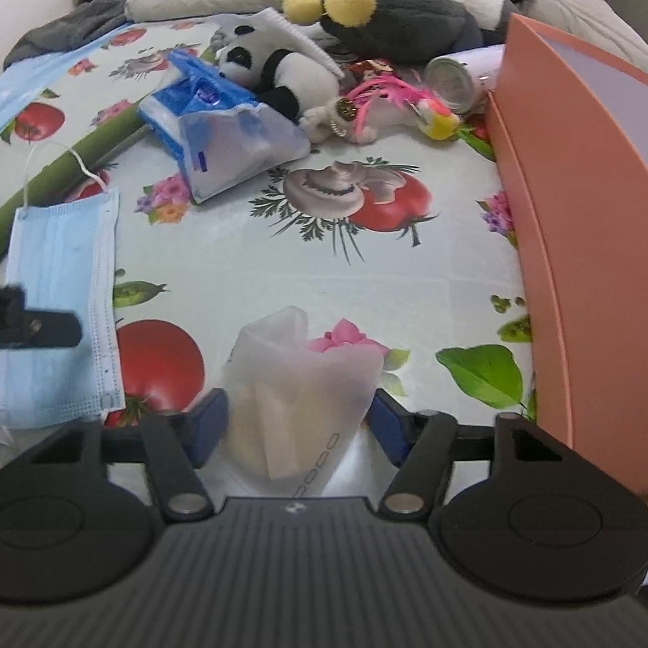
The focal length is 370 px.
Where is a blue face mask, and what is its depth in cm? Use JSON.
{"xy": [63, 257], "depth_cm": 23.0}
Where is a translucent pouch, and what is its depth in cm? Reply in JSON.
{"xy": [296, 384], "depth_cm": 15.0}
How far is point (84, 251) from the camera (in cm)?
23.1
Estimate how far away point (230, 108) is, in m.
0.207
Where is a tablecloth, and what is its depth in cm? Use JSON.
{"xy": [416, 279], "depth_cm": 20.7}
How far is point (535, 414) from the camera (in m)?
0.162
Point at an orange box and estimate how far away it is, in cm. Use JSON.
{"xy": [590, 249], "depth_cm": 13.0}
